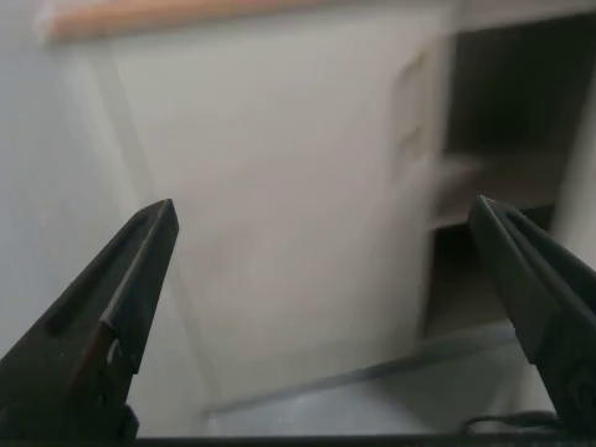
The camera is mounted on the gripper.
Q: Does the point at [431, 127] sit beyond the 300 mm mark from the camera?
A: yes
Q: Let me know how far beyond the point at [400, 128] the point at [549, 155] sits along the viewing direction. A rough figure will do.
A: It's 83 mm farther away.
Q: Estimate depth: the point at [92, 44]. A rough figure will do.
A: Depth: 388 mm.
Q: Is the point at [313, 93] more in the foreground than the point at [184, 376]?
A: yes
